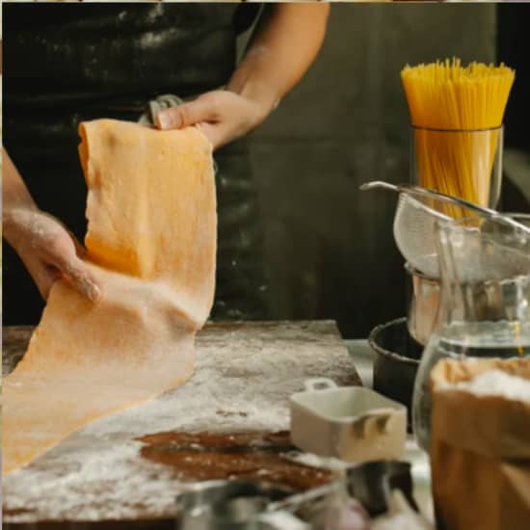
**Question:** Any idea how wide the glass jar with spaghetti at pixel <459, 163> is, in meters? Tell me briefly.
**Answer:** Best guess: 0.11 m.

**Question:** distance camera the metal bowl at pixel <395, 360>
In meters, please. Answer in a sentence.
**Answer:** The camera is 1.75 m from the metal bowl at pixel <395, 360>.

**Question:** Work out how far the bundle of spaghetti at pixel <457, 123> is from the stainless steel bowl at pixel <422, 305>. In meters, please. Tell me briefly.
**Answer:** Estimated: 0.22 m.

